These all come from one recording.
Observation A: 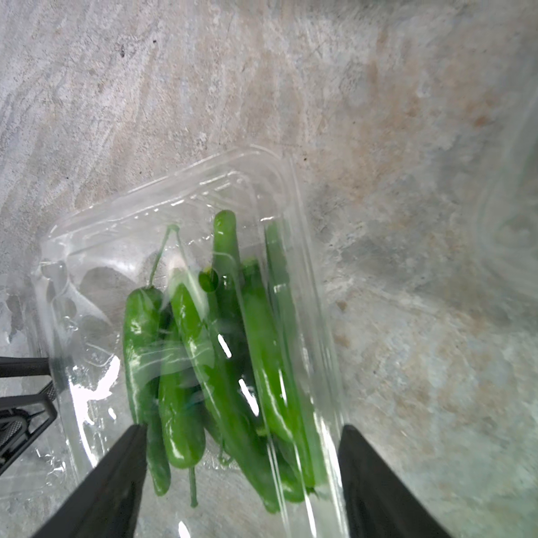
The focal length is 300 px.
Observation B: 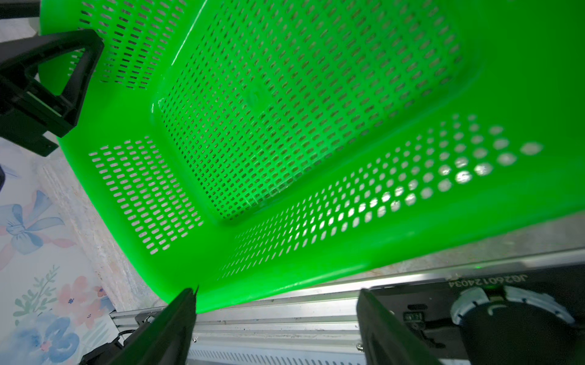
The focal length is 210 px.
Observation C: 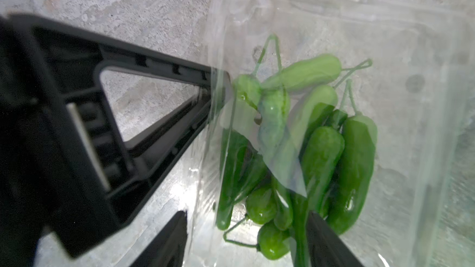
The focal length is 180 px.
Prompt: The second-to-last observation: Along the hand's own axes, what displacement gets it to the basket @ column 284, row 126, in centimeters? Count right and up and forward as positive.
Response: (0.1, 4.2, 14.8)

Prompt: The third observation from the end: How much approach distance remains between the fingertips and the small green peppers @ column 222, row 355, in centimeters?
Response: 4.7

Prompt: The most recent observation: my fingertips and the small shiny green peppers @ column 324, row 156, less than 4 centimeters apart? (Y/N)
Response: N

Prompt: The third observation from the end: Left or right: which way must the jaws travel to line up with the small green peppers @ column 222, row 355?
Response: left

